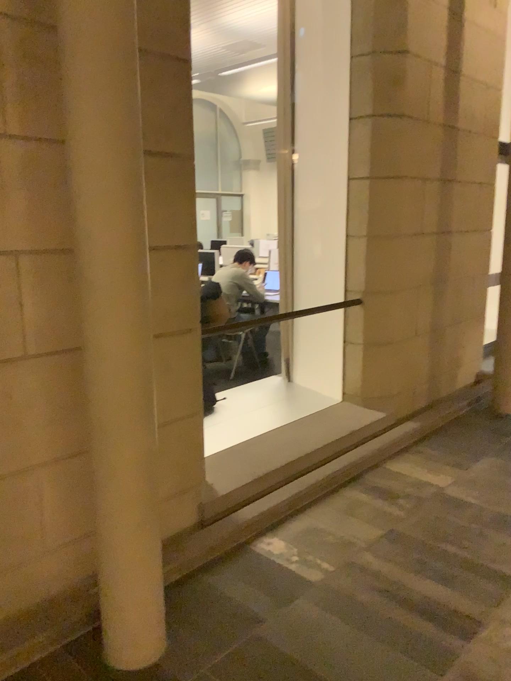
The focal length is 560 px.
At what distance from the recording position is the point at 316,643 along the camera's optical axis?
2.00m

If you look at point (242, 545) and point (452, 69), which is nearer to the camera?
point (242, 545)

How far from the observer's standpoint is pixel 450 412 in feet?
14.3

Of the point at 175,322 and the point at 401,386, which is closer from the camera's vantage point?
the point at 175,322

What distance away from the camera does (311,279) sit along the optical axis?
4430 mm

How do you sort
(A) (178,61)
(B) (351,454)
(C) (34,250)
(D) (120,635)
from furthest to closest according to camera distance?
(B) (351,454), (A) (178,61), (C) (34,250), (D) (120,635)

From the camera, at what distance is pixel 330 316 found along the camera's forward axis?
4371 mm

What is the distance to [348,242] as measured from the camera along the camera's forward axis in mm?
4004

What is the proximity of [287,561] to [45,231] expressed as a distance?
1.70 meters

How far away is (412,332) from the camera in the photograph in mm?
4301

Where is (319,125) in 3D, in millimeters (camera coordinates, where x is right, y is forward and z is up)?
(476, 4141, 1525)

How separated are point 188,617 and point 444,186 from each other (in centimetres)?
360

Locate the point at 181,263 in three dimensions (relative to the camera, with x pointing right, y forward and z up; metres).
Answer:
(-0.32, 2.49, 0.31)

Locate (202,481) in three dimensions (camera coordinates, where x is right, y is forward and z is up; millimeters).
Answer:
(-269, 2908, -765)

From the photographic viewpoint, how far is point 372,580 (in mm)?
2350

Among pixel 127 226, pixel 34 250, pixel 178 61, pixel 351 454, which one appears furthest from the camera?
pixel 351 454

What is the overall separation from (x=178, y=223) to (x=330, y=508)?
164cm

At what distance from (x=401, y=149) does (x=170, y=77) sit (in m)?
2.02

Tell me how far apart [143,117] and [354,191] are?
2002 mm

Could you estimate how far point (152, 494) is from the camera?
186 cm

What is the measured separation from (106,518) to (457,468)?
2.33m

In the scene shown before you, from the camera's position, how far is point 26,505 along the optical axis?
2.17m

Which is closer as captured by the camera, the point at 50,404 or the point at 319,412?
the point at 50,404
